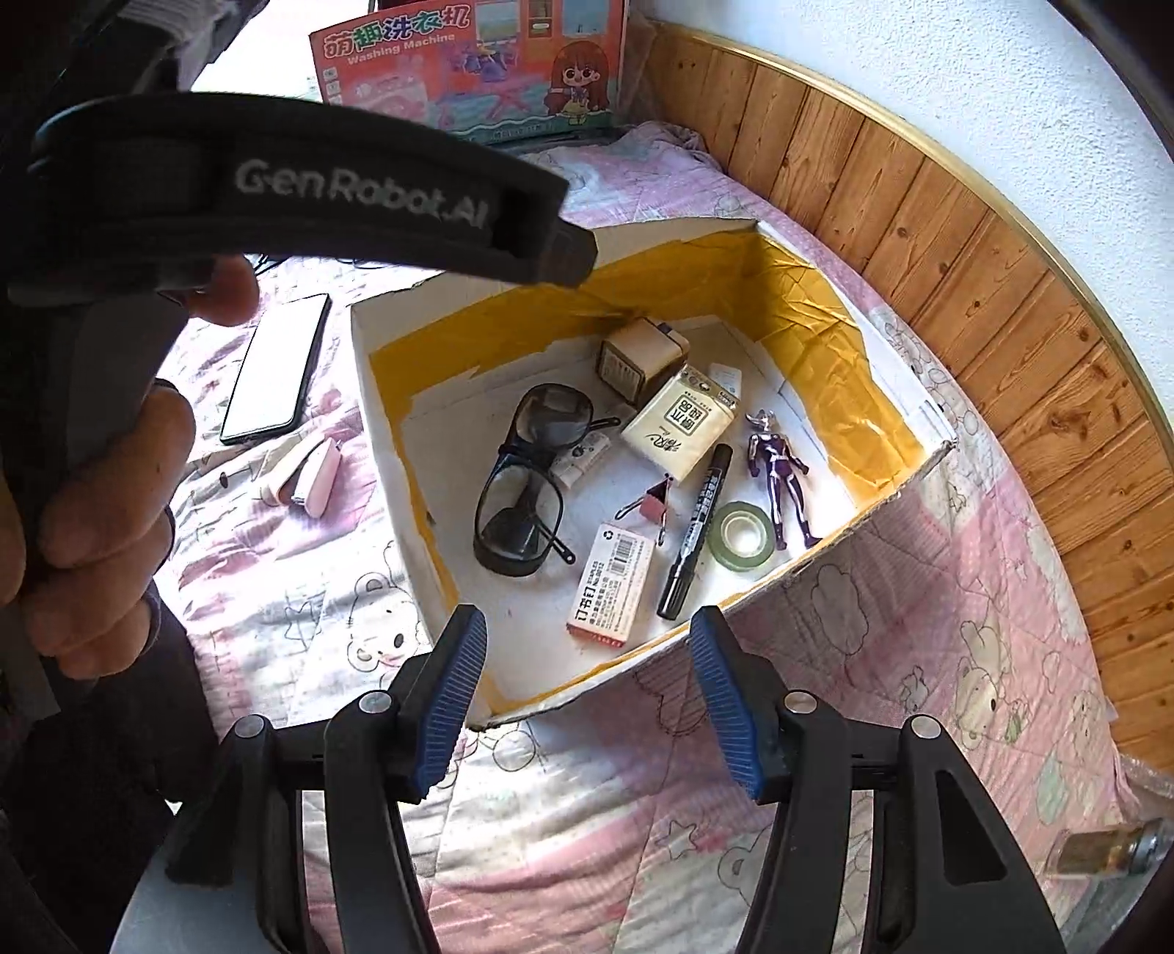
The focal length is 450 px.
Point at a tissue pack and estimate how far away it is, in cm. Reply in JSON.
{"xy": [678, 422], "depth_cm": 29.7}
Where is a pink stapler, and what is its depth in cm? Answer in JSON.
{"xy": [304, 470], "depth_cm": 27.8}
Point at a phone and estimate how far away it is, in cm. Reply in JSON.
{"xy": [279, 366], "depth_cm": 33.1}
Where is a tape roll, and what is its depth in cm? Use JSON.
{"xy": [742, 533], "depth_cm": 29.8}
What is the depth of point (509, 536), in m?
0.280
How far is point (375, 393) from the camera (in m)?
0.215
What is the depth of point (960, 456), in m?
0.357
